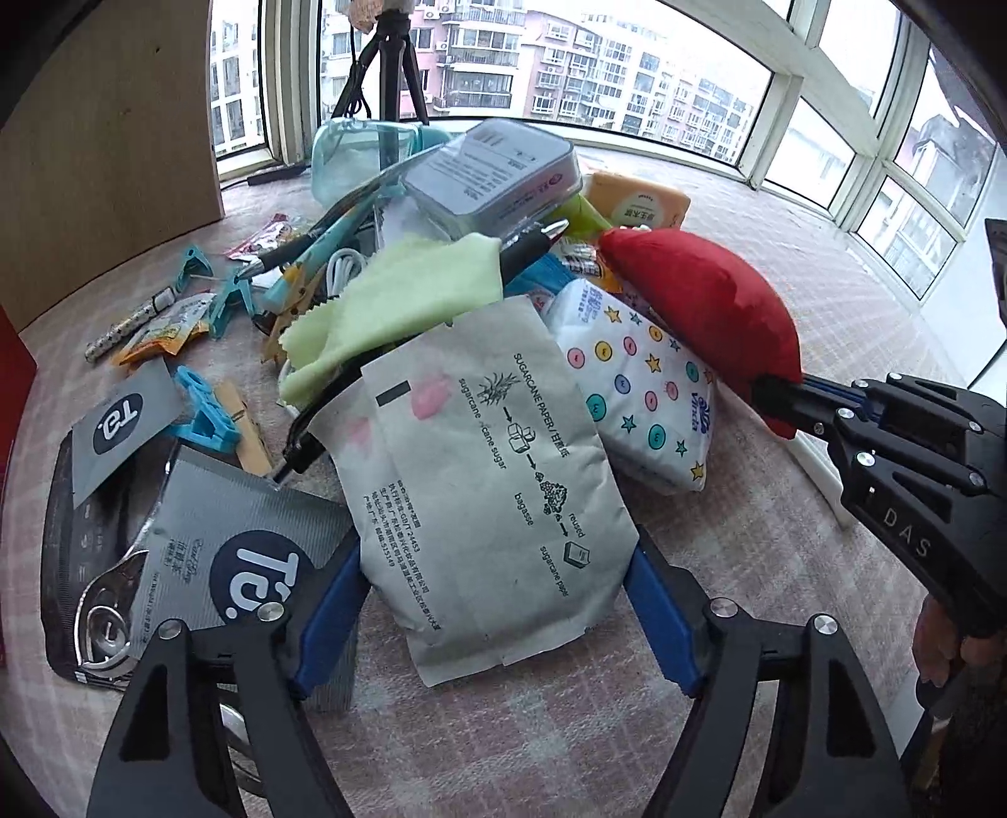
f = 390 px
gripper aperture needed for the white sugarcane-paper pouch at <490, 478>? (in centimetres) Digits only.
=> 6.8
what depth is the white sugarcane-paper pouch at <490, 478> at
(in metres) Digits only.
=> 0.095
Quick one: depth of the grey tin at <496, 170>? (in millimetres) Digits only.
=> 145
